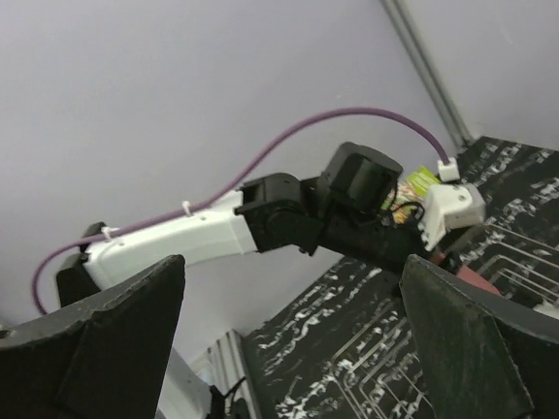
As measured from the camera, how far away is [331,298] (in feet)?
2.586

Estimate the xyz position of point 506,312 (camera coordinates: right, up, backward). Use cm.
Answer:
(5.1, -2.3, -8.3)

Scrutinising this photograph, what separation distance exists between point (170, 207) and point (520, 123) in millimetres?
722

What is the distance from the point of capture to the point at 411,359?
0.575 meters

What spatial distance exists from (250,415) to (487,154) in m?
0.714

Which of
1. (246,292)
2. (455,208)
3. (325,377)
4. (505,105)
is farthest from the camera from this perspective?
(246,292)

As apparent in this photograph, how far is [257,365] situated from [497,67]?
0.736 m

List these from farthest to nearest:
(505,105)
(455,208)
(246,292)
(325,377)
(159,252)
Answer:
1. (246,292)
2. (505,105)
3. (325,377)
4. (159,252)
5. (455,208)

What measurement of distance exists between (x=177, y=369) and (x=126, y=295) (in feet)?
1.589

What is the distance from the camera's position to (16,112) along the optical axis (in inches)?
26.59

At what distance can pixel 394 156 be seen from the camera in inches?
35.17

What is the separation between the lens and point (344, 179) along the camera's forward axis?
0.386 metres

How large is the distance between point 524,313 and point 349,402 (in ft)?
1.909

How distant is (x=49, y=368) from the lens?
0.070 metres

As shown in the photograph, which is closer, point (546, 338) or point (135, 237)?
point (546, 338)

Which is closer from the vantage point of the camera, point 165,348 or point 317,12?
point 165,348

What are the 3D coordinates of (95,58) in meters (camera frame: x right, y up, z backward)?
(-0.323, 0.265, -0.677)

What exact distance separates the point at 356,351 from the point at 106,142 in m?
0.598

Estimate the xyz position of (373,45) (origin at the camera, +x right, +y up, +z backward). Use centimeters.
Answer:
(19.7, 34.5, -79.0)

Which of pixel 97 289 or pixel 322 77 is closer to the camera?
pixel 97 289

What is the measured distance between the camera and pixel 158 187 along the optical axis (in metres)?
0.779

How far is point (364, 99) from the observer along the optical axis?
0.825 metres

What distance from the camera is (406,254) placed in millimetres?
422
